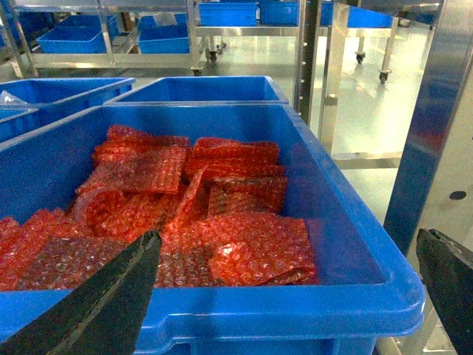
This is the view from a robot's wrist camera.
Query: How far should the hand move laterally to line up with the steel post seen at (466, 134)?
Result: That's 13.4 centimeters to the right.
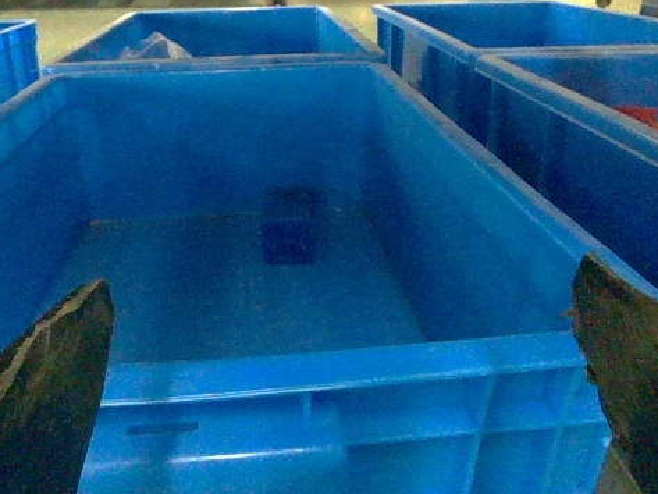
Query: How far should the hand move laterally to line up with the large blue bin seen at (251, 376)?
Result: That's 1.8 centimeters to the left.
